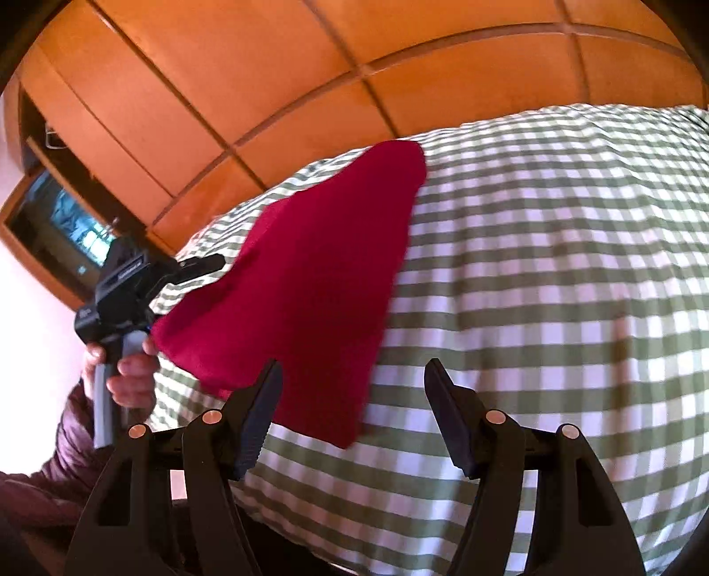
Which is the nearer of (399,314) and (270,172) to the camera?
(399,314)

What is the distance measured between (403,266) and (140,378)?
0.262m

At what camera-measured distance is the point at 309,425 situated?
0.167 metres

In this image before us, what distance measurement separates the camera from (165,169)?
0.635 meters

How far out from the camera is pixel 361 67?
0.343 metres

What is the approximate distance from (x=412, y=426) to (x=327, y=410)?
5.7cm

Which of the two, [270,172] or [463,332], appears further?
[270,172]

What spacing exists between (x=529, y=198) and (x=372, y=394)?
0.209m

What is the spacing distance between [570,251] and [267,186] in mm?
672

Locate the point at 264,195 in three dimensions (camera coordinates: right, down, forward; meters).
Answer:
(-0.208, -0.232, 0.579)

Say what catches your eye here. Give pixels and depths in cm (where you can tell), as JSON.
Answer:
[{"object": "dark padded sleeve", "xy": [52, 465]}, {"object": "dark screen", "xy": [66, 231]}, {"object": "cover", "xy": [554, 266], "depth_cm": 15.5}]

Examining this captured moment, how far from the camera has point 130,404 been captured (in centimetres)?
16.6

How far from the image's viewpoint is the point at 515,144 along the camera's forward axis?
240mm

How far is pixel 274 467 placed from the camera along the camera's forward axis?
7.16 inches

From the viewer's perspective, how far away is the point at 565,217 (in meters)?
0.167

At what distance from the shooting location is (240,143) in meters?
0.534

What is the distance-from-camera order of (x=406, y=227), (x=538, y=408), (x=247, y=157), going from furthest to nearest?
(x=247, y=157)
(x=406, y=227)
(x=538, y=408)

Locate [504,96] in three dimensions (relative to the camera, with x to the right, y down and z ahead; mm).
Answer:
(248, -330, 312)
